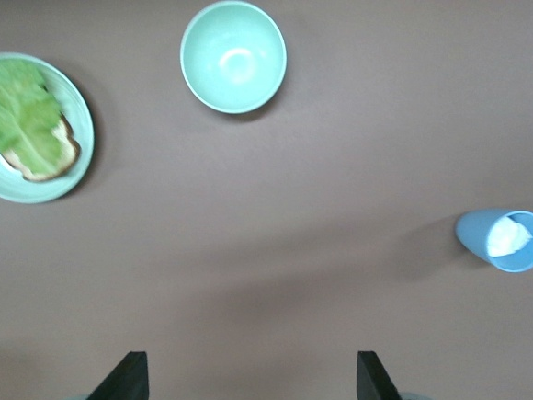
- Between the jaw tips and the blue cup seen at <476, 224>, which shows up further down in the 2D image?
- the jaw tips
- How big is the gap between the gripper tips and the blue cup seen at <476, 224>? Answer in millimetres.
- ~426 millimeters
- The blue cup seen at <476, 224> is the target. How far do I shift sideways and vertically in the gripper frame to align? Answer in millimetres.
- right by 281 millimeters and up by 34 millimeters
